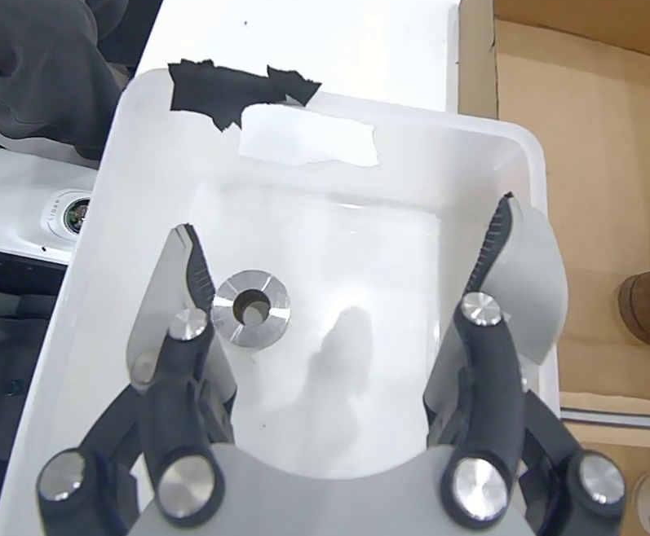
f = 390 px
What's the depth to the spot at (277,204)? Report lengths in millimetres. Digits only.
264
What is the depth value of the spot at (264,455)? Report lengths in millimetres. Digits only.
236
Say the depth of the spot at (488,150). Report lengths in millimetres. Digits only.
193
